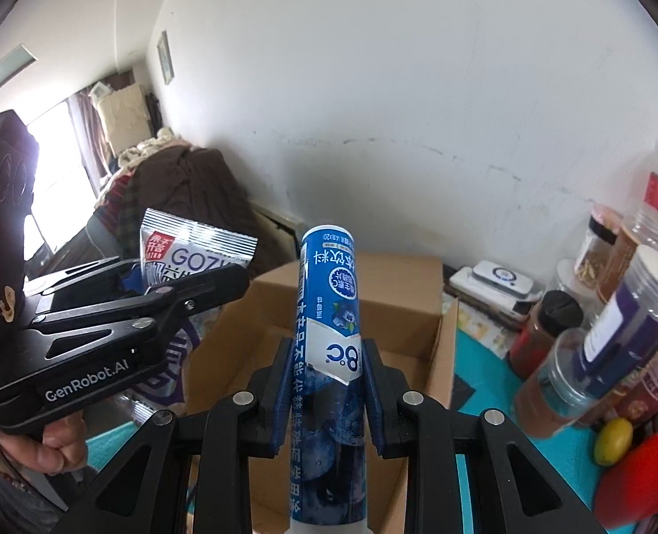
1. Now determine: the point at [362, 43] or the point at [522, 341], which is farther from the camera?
It would be the point at [362, 43].
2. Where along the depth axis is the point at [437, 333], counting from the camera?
10.5 inches or so.
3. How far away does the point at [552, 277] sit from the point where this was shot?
About 10.9 inches.
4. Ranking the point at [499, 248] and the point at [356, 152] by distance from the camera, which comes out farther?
The farther one is the point at [356, 152].
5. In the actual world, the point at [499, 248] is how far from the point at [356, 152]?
About 13.0 inches apart.
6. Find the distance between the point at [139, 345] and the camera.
2.6 inches, roughly.
